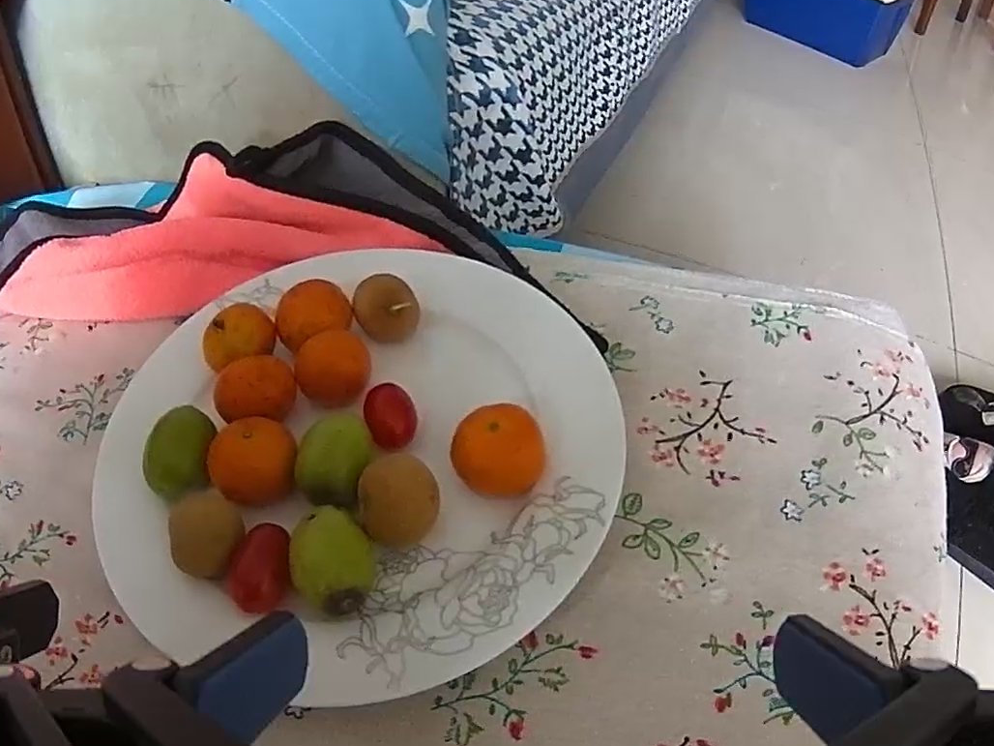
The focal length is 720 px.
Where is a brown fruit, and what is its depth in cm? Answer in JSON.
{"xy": [385, 304], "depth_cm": 27.9}
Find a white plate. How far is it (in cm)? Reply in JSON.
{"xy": [498, 566], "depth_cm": 23.2}
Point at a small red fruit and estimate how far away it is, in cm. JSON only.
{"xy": [391, 417], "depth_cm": 25.6}
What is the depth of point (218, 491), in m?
0.239
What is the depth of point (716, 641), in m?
0.234
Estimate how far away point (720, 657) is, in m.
0.231
